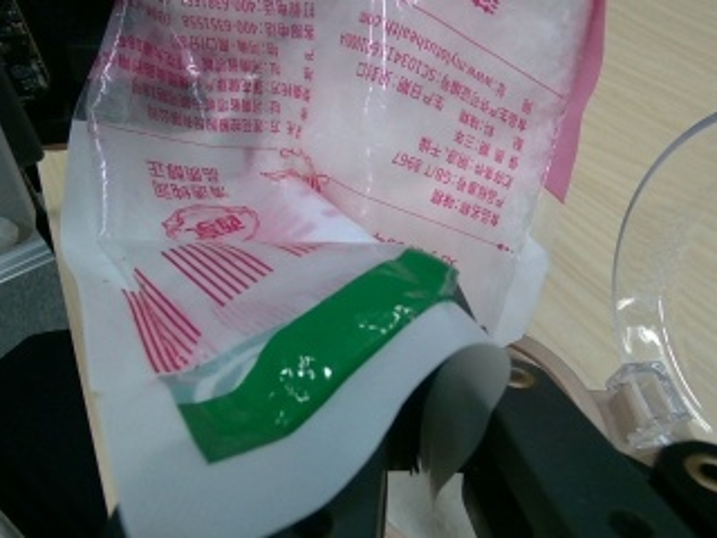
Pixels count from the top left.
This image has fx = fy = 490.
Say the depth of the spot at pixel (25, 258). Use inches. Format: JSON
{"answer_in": 50}
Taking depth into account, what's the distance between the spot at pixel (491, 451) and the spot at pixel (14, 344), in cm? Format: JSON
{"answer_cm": 132}
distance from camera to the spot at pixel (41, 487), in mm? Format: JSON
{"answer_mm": 330}
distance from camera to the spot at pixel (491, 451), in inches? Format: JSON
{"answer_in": 3}
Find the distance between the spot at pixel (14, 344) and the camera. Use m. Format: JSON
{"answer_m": 1.11}
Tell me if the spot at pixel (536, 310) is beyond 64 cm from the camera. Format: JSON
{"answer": false}
